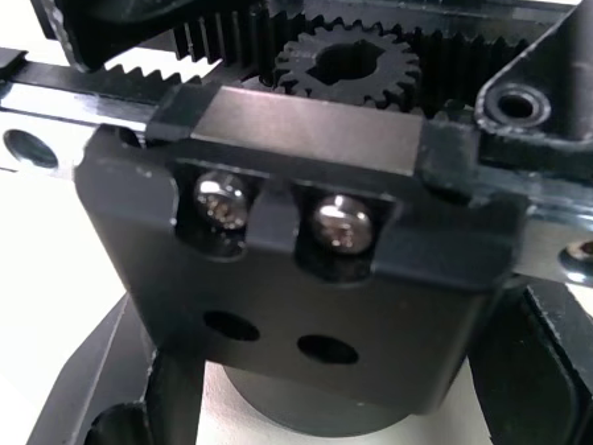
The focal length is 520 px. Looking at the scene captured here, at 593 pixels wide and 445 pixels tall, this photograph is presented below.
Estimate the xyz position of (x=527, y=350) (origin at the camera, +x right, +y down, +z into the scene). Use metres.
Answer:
(0.031, 0.017, 0.070)

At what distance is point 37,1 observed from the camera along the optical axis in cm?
6.4

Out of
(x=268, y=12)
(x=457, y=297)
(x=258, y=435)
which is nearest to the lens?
(x=457, y=297)

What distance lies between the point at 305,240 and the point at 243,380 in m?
0.05

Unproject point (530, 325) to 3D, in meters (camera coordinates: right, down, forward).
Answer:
(0.031, 0.013, 0.069)

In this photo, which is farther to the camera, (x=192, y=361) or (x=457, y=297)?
(x=192, y=361)

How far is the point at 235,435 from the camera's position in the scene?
0.10m

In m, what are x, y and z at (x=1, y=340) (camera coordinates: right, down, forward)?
(-0.061, 0.024, 0.108)

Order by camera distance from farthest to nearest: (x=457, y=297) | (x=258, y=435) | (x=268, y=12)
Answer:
(x=258, y=435), (x=268, y=12), (x=457, y=297)

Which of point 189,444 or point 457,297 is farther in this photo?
point 189,444

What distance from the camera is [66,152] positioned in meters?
0.06

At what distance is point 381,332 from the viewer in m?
0.06

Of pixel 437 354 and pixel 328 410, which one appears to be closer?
pixel 437 354

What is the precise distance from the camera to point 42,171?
6.6 cm

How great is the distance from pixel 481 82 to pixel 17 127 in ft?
0.19

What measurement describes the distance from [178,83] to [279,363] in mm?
35

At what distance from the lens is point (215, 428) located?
99 millimetres

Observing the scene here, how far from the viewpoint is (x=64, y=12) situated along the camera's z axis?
62mm

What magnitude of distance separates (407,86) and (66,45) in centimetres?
4.2

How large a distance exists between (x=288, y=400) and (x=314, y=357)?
0.107 feet

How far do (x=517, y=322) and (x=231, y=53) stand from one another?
0.188ft

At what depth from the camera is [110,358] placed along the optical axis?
0.07 m

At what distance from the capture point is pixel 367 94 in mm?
60
